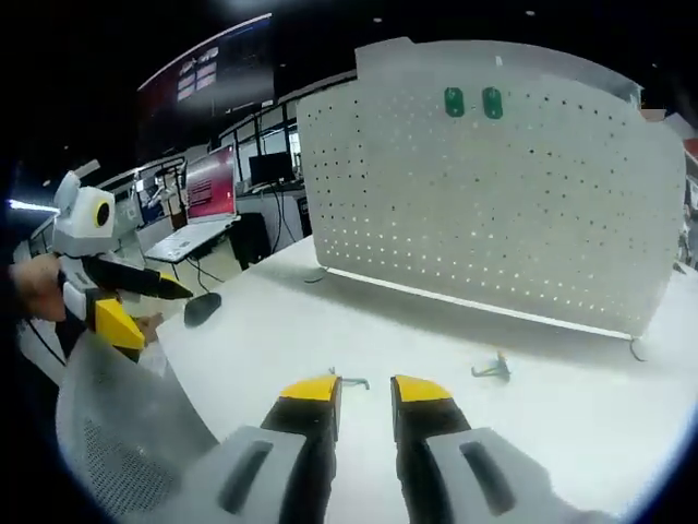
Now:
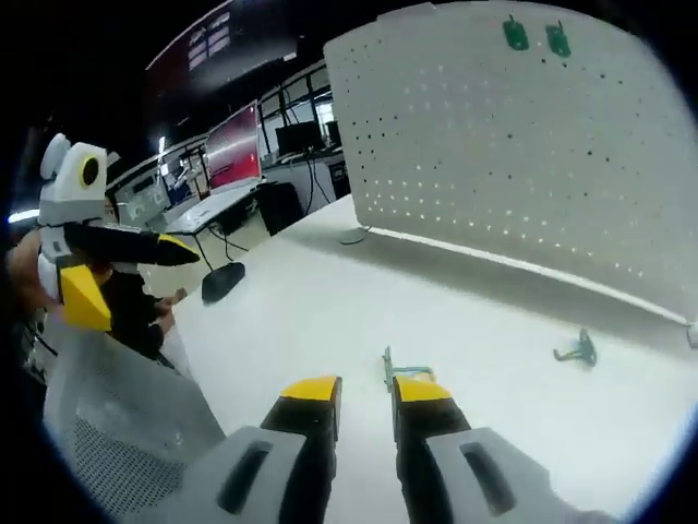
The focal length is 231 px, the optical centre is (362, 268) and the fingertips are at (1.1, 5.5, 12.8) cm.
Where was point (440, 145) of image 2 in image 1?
[389, 198]
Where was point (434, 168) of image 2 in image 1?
[383, 219]
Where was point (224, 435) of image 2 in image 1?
[216, 440]
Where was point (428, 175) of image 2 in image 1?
[375, 226]
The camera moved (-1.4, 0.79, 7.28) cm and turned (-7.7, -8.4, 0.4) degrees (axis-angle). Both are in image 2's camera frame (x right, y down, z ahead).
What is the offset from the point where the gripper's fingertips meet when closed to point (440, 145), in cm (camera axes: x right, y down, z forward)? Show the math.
In image 1: (389, 198)
Lens distortion: too large to triangulate
Depth by eye ~ 25.8 cm
Right of the camera ~ 10.1 cm
Down from the camera ~ -15.9 cm
Offset = (right, down, depth) - fingertips = (10.1, -15.9, 25.8) - (1.1, 5.5, 12.8) = (9.0, -21.4, 13.0) cm
Between the fingers? no
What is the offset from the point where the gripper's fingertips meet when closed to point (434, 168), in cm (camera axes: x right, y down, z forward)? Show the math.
In image 1: (383, 219)
Lens distortion: too large to triangulate
Depth by eye ~ 28.3 cm
Right of the camera ~ 9.8 cm
Down from the camera ~ -13.5 cm
Offset = (right, down, depth) - fingertips = (9.8, -13.5, 28.3) - (1.1, 5.5, 12.8) = (8.7, -19.0, 15.5) cm
Between the fingers? no
